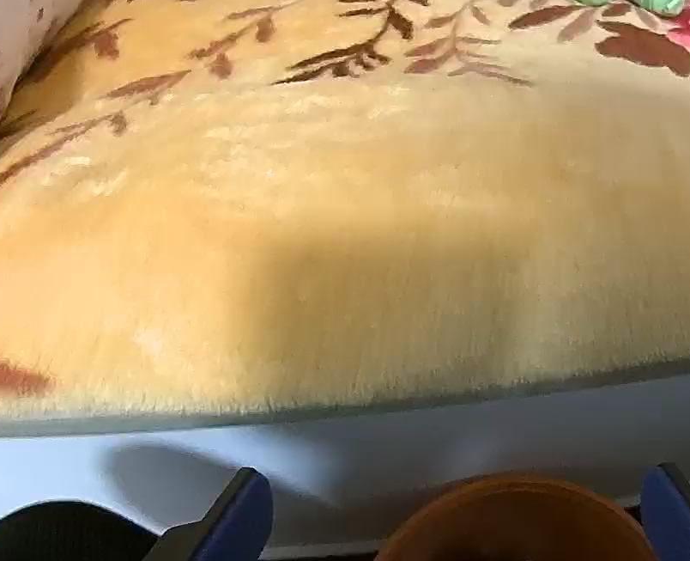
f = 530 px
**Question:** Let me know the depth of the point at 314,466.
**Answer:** Close to 0.337 meters.

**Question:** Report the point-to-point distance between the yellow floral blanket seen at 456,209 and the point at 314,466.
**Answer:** About 0.214 meters, straight-line.

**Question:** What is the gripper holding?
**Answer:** nothing

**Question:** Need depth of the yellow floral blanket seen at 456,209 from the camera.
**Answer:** Maybe 0.198 meters.

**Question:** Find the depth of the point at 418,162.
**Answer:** Close to 0.217 meters.

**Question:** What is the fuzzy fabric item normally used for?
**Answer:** keeping warm in bed

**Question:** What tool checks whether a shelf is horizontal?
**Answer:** a spirit level

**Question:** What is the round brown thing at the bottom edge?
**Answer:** a pot or similar container

